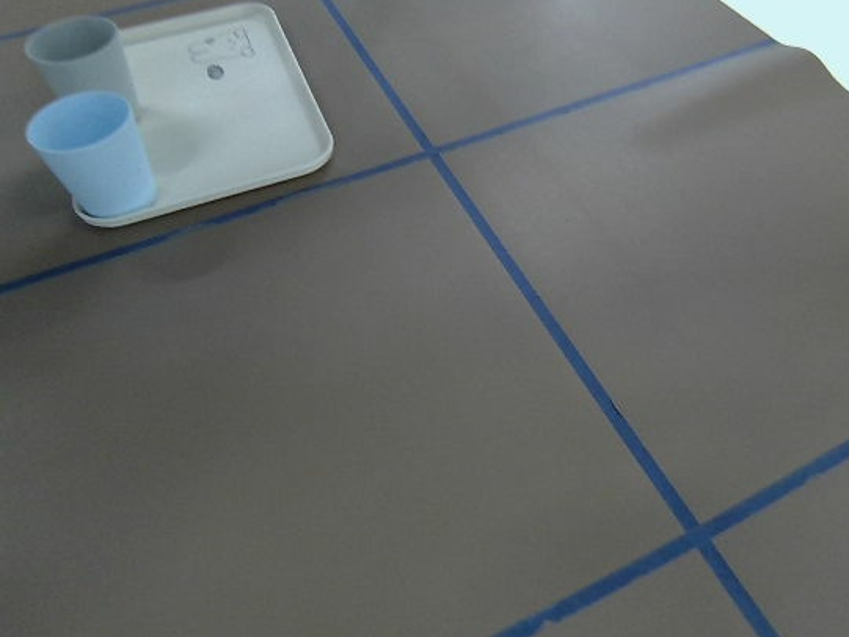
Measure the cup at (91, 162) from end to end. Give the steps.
True size ≈ 9.9 cm
Endpoints: (69, 94), (109, 215)
Size in the image = √((109 - 69)² + (215 - 94)²) = 127 px
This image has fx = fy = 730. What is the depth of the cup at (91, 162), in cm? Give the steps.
Depth = focal length × true size / size in the image = 730 × 9.9 / 127 = 56.9 cm
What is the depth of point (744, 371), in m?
0.500
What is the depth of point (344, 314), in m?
0.538
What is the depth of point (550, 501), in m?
0.441
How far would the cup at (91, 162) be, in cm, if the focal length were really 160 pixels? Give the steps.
Depth = focal length × true size / size in the image = 160 × 9.9 / 127 = 12.5 cm
